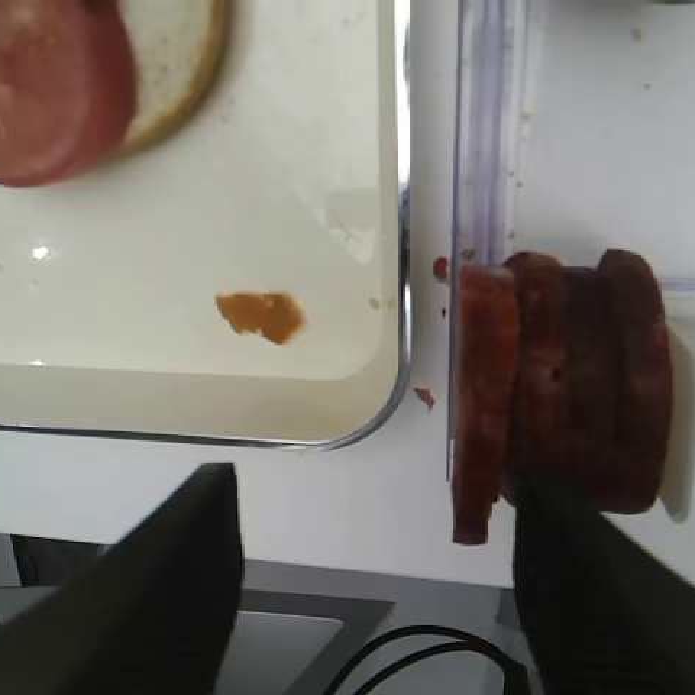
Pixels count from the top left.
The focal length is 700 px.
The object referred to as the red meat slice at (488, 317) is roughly 5.6 centimeters long.
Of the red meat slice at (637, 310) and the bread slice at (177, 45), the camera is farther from the bread slice.
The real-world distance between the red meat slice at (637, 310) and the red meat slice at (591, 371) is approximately 1.6 centimeters.
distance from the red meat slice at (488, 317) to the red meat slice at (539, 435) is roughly 2.8 centimeters
